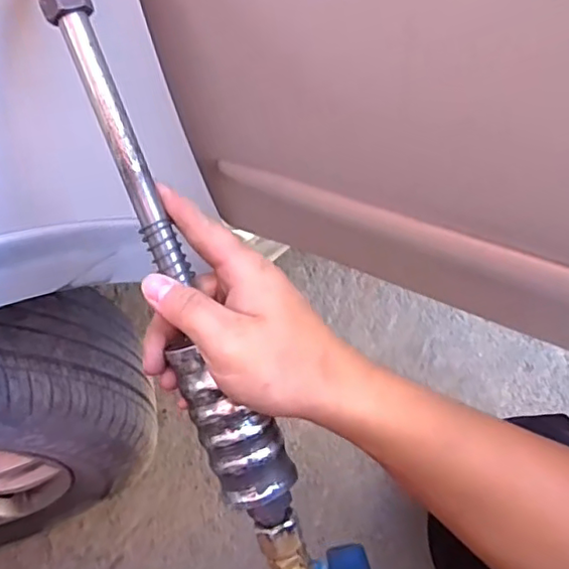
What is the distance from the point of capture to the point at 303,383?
1.046 feet

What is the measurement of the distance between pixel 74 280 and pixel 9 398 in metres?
0.12

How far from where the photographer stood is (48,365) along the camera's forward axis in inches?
22.39

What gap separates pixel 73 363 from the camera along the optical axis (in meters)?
0.60

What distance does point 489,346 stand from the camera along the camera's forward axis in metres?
1.04

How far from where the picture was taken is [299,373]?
12.54 inches

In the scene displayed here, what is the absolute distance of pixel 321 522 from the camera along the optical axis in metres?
0.93

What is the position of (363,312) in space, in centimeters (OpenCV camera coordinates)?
(14.0, 5.1, 106.8)

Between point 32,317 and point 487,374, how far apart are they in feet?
2.39

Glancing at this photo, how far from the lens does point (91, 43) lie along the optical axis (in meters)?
0.33

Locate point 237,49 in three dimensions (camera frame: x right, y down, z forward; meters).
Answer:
(-0.032, -0.165, 0.441)

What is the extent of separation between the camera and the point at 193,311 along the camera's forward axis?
1.063 feet

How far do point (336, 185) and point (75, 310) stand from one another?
29.6 centimetres

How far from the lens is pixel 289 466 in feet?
1.20

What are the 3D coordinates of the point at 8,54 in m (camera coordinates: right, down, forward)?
(-0.164, -0.136, 0.380)

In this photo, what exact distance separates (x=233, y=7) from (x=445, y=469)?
0.32 m

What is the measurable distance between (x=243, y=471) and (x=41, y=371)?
0.29m
